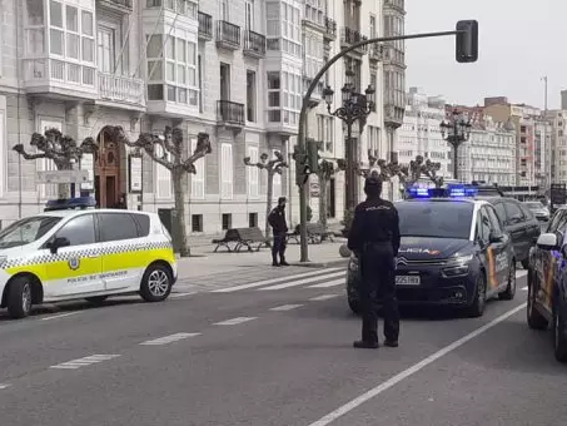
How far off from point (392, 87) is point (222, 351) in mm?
65355

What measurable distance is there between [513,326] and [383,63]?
61.2 meters

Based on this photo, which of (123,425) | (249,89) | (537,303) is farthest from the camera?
(249,89)

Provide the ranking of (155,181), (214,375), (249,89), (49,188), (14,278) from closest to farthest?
(214,375) → (14,278) → (49,188) → (155,181) → (249,89)

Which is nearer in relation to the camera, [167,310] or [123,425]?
[123,425]

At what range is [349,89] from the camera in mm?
34714

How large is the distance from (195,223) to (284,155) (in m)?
10.3

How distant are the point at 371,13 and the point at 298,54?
61.9 ft

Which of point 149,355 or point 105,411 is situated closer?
point 105,411

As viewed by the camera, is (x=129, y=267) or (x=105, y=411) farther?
(x=129, y=267)

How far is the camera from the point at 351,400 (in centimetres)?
806

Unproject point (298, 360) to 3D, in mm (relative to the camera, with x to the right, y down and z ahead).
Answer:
(157, 1538, 10186)

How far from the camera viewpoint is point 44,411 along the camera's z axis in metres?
7.79

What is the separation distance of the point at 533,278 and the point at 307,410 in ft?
19.4

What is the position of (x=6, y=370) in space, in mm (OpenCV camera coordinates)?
(-2814, 1599, 9964)

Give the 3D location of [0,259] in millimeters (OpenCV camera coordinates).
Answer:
(-4336, 720, 15015)

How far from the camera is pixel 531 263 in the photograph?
43.1ft

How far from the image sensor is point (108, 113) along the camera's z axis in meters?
37.2

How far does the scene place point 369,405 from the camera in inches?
310

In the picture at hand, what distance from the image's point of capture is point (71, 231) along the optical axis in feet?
53.5

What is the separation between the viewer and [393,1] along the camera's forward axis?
74240 mm

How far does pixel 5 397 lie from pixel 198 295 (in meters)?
11.0

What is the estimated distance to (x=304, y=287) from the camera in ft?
66.4
